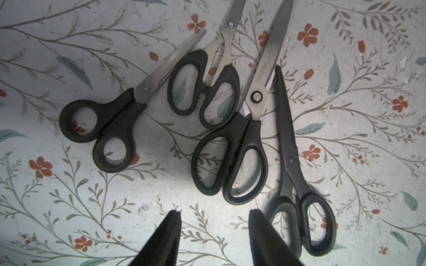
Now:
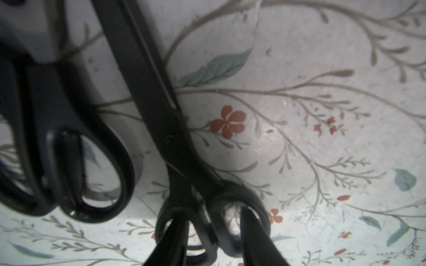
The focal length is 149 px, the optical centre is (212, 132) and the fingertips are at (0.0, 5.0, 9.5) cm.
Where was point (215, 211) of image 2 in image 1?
[304, 207]
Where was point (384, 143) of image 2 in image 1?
[390, 173]
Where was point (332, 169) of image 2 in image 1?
[365, 187]
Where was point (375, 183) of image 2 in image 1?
[392, 201]
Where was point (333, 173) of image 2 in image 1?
[366, 191]
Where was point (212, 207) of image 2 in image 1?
[303, 204]
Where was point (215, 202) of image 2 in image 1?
[304, 199]
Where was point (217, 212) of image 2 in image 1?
[306, 208]
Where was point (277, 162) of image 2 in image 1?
[334, 179]
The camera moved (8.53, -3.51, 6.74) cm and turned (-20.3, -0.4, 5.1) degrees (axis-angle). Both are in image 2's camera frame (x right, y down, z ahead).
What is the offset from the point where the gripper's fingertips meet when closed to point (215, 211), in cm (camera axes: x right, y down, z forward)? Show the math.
Match in image 1: (304, 207)
Lens distortion: small
With the camera's turn undone = (304, 207) rotated by (20.3, 0.4, -5.1) degrees = (300, 142)
Disparity in x = 300 − 215 = 85 px
Pixels from centre = 300 − 212 = 88 px
Depth = (focal length × move right − pixels from centre × move ahead) ÷ disparity = (149 × 8.53 − 88 × 6.74) ÷ 85 = (1270.97 − 593.12) ÷ 85 = 677.85 ÷ 85 = 8.0 cm
Right of the camera ≈ 0.1 cm
Down from the camera ≈ 3.9 cm
Offset = (right, down, depth) − fingertips = (0.1, 3.9, 8.0) − (0.0, 5.0, 9.5) = (0.1, -1.1, -1.5) cm
Between the fingers? maybe
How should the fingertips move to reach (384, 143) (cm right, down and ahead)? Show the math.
Match in image 1: (390, 173)
Lens distortion: small, but non-square pixels can throw off triangulation
Estimated depth ≈ 7.6 cm
Right of the camera = (x − centre x) × depth ÷ focal length = (384 − 212) × 7.6 ÷ 149 = 8.8 cm
Down from the camera = (y − centre y) × depth ÷ focal length = (143 − 132) × 7.6 ÷ 149 = 0.6 cm
Offset = (right, down, depth) − fingertips = (8.8, 0.6, 7.6) − (0.0, 5.0, 9.5) = (8.8, -4.4, -1.9) cm
Between the fingers? no
